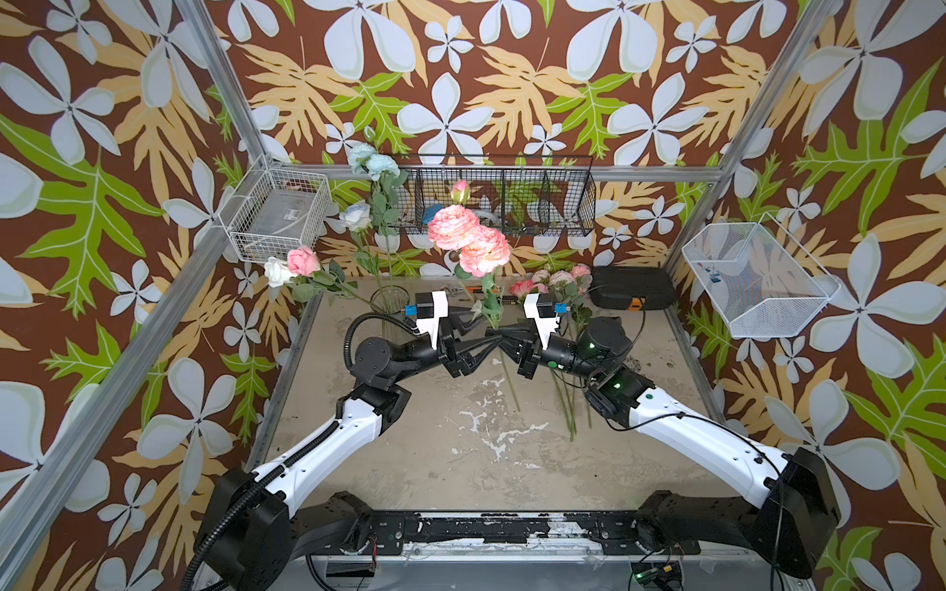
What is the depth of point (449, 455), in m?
0.867
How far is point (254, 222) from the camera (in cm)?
86.2
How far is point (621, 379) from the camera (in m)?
0.583
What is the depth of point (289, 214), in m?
0.878
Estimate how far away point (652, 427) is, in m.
0.527
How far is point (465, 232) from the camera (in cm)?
50.1
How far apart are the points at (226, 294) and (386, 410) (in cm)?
52.5
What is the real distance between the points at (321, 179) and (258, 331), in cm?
42.5
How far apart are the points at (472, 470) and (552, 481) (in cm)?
18.5
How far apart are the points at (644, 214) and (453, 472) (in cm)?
89.9
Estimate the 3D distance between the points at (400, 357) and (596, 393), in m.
0.315
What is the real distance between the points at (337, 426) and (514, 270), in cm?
86.9
